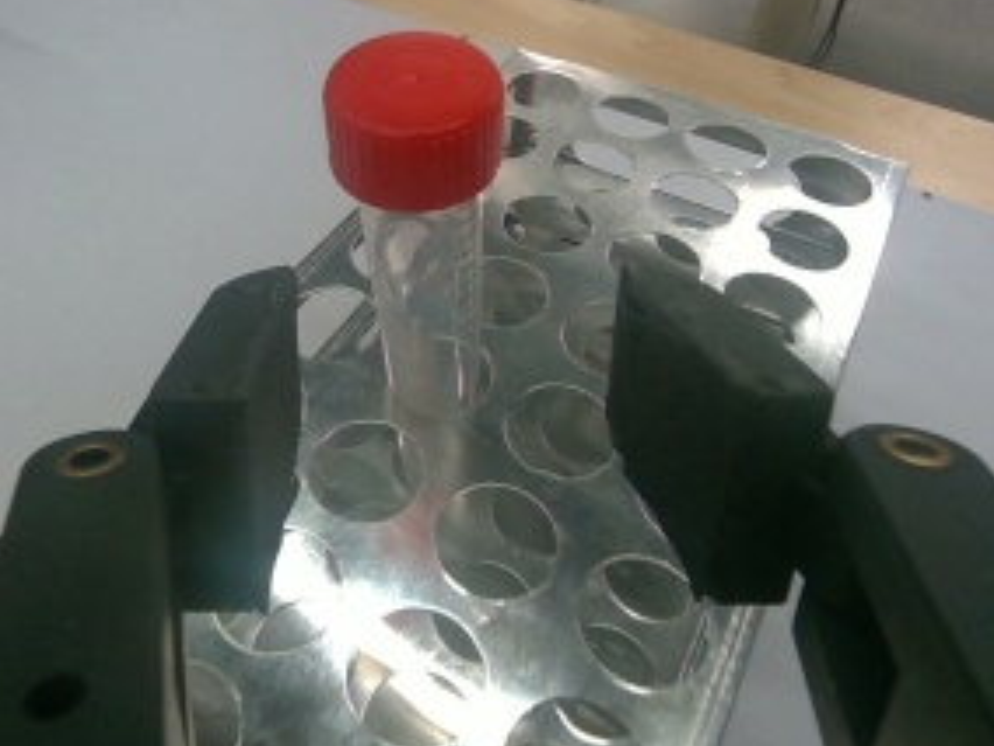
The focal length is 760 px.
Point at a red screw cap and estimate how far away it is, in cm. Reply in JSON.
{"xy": [414, 99], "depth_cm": 8.4}
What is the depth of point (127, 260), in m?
0.259
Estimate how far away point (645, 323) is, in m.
0.093
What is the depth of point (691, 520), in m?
0.084
